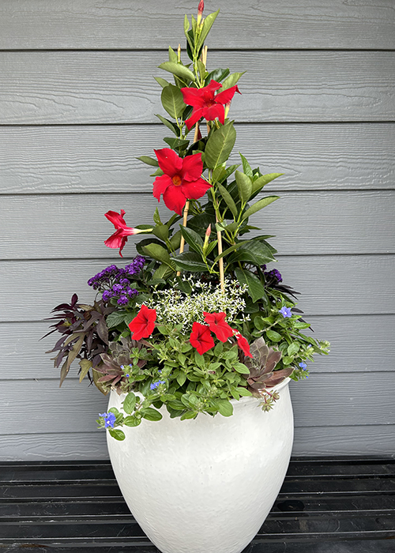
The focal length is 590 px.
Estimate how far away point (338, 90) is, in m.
1.415
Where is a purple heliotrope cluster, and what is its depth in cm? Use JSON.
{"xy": [118, 281], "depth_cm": 121.2}
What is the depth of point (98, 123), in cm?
141.5
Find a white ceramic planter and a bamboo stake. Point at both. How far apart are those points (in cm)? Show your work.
White ceramic planter: at (205, 475), depth ≈ 106.8 cm
Bamboo stake: at (186, 205), depth ≈ 116.9 cm
Difference across the image ≈ 50.2 cm
Depth difference = 116.9 − 106.8 = 10.1 cm
Distance = √(difference across the image² + depth difference²) = √(50.2² + 10.1²) = 51.2 cm
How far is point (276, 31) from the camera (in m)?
1.394
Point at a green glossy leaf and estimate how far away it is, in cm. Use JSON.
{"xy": [220, 145], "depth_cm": 107.7}
